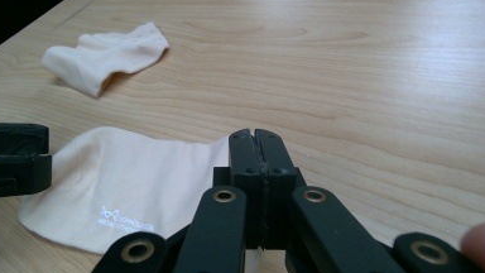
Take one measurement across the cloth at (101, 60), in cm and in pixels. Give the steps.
Actual size ≈ 10.7 cm
Opposite edges: (61, 77), (162, 36)
Apparent size = √((162 − 61)² + (77 − 36)²) = 109 px
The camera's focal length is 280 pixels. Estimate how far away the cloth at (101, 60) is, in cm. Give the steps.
Depth = focal length × actual size ÷ apparent size = 280 × 10.7 ÷ 109 = 27.5 cm
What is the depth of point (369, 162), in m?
0.154
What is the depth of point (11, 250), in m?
0.171
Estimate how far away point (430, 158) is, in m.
0.147
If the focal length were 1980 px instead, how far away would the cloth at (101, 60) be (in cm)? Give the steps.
Depth = focal length × actual size ÷ apparent size = 1980 × 10.7 ÷ 109 = 194.4 cm
